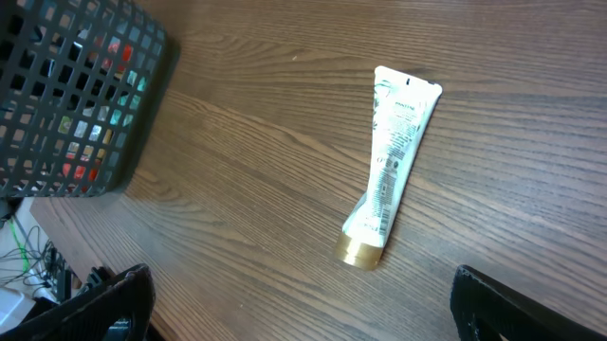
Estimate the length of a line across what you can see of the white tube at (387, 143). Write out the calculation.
True span ≈ 20.4 cm
Edge pixels: (348, 262), (410, 75)
Span in the image = sqrt((410 - 348)^2 + (262 - 75)^2) = 197 px
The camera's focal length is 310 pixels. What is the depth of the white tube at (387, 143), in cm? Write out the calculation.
Depth = focal length * true span / span in the image = 310 * 20.4 / 197 = 32.1 cm
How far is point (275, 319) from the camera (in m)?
0.382
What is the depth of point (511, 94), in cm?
30.5
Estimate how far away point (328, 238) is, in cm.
37.0
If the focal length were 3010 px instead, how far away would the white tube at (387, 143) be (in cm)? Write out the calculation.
Depth = focal length * true span / span in the image = 3010 * 20.4 / 197 = 311.7 cm
